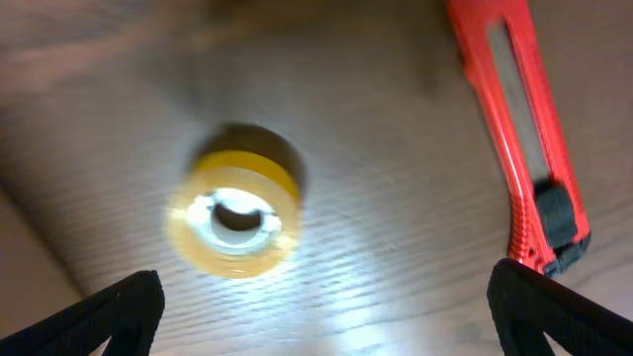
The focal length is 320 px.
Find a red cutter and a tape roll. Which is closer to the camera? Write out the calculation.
Red cutter: at (550, 235), depth: about 14.7 cm
Tape roll: at (238, 183), depth: about 12.7 cm
Depths: 12.7 < 14.7
Answer: tape roll
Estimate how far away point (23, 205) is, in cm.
14.6
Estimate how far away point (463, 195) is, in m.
0.15
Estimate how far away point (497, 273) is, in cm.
9.2
